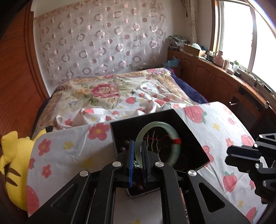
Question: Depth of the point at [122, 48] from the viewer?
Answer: It's about 154.1 cm away.

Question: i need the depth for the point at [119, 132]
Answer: That's 18.8 cm.

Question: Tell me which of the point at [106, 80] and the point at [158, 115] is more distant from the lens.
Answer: The point at [106, 80] sits farther back.

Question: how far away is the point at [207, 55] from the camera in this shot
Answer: Looks like 123.1 cm.

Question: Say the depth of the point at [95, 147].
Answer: That's 20.5 cm.

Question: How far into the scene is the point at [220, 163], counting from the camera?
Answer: Looks like 16.5 cm.

